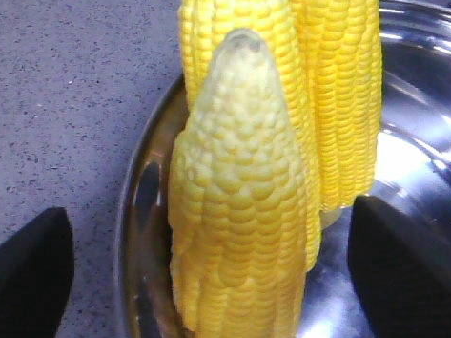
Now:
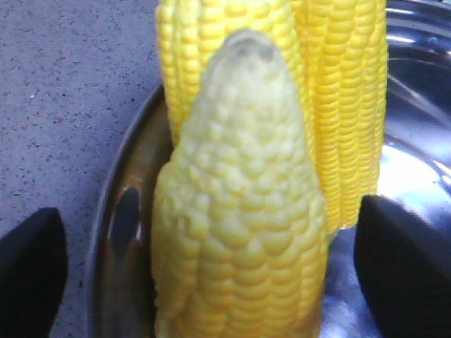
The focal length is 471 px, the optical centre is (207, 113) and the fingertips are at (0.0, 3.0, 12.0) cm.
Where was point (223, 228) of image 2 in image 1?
[221, 177]
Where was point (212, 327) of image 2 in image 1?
[212, 257]
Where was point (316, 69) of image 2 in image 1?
[314, 62]
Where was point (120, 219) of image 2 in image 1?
[143, 188]
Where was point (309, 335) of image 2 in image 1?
[292, 274]
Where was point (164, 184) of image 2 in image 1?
[179, 146]
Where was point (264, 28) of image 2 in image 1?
[266, 26]
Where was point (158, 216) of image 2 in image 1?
[174, 170]
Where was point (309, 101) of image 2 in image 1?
[309, 90]
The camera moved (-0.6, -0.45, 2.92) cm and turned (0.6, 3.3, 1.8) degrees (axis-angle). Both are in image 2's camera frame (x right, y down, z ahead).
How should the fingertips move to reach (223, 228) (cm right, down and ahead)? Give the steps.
Same point in image 1: (221, 177)
Lens distortion: small
With the camera's turn undone = (221, 177) rotated by (-0.6, -3.3, -1.8) degrees = (196, 182)
Parallax in y = 182 - 228 = -46 px
Pixels from centre = 182 - 113 = 69 px
Depth = (focal length × move down - pixels from centre × move ahead) / parallax = (471 × (-0.45) - 69 × 2.92) / (-46) = (-211.95 - 201.48) / (-46) = -413.43 / (-46) = 9.0 cm
Right of the camera = (x - centre x) × depth / focal length = (223 - 207) × 9.0 / 471 = 0.3 cm
Down from the camera = (y - centre y) × depth / focal length = (228 - 113) × 9.0 / 471 = 2.2 cm
Offset = (right, down, depth) - fingertips = (0.3, 2.2, 9.0) - (0.0, 3.0, 12.0) = (0.3, -0.8, -3.0) cm
Would the fingertips close on that exact spot? no
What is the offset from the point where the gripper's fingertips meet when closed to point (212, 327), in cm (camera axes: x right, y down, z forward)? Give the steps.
Same point in image 1: (212, 257)
Lens distortion: small
With the camera's turn undone = (212, 257) rotated by (-0.6, -3.3, -1.8) degrees = (189, 263)
Parallax in y = 263 - 327 = -64 px
Pixels from centre = 263 - 113 = 150 px
Depth = (focal length × move down - pixels from centre × move ahead) / parallax = (471 × (-0.45) - 150 × 2.92) / (-64) = (-211.95 - 438) / (-64) = -649.95 / (-64) = 10.2 cm
Right of the camera = (x - centre x) × depth / focal length = (212 - 207) × 10.2 / 471 = 0.1 cm
Down from the camera = (y - centre y) × depth / focal length = (327 - 113) × 10.2 / 471 = 4.6 cm
Offset = (right, down, depth) - fingertips = (0.1, 4.6, 10.2) - (0.0, 3.0, 12.0) = (0.1, 1.6, -1.8) cm
Would the fingertips close on that exact spot? yes
